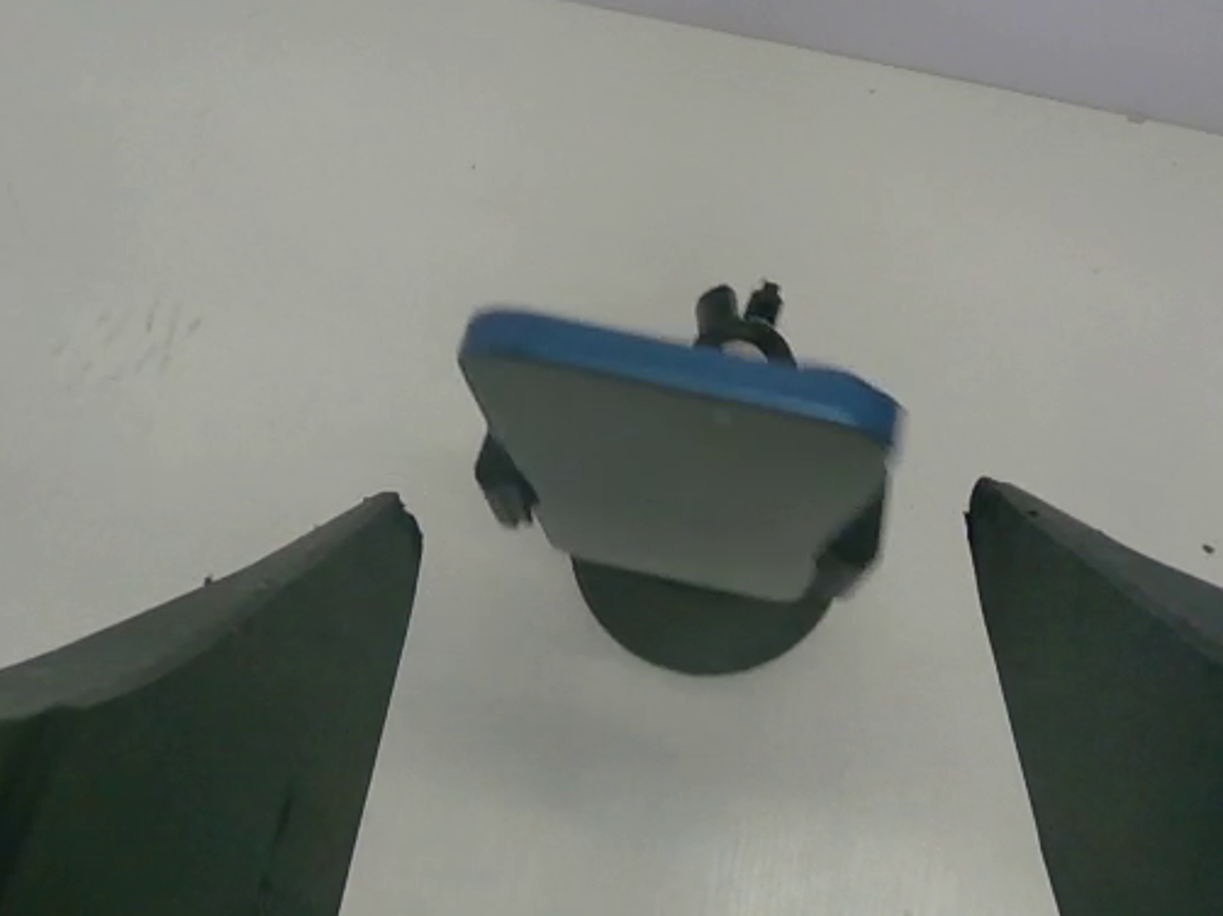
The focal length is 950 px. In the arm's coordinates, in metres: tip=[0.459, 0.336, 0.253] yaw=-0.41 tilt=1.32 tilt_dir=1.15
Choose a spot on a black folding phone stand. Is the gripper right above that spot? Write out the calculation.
Black folding phone stand: at (707, 481)
Spot straight below the gripper: (672, 704)
Gap right in the image ≈ 0.003 m
Gap up in the image ≈ 0.015 m
Image right, in the arm's axes = (cos(yaw), sin(yaw)) = (cos(-0.41), sin(-0.41)) = (0.917, -0.399)
Image up, in the arm's axes = (-sin(yaw), cos(yaw)) = (0.399, 0.917)
Move = gap right × image right + gap up × image up = 0.003 × (0.917, -0.399) + 0.015 × (0.399, 0.917) = (0.009, 0.013) m
Goal = tip + move = (0.459, 0.336) + (0.009, 0.013) = (0.468, 0.349) m
Distance to move = √(0.009² + 0.013²) = 0.016 m
Lined up (within 0.02 m)? 0.016 < 0.02, so yes
